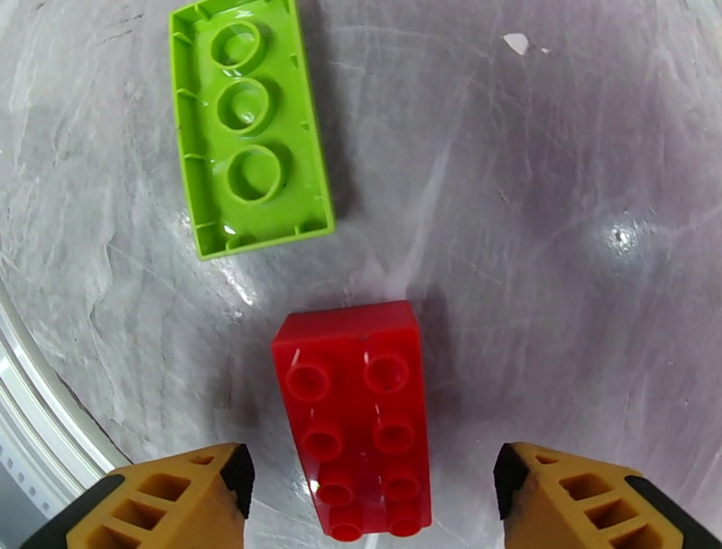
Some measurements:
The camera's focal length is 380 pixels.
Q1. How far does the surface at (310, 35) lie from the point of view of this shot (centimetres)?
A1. Around 8.0 centimetres.

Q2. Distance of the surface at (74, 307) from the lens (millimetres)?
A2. Around 95 millimetres.

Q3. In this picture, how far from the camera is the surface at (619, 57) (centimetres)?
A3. Around 7.9 centimetres.

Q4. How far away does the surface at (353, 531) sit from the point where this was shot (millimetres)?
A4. Around 84 millimetres.

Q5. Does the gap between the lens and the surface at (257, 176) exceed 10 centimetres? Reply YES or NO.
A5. NO.

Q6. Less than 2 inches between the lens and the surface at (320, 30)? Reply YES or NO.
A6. NO.

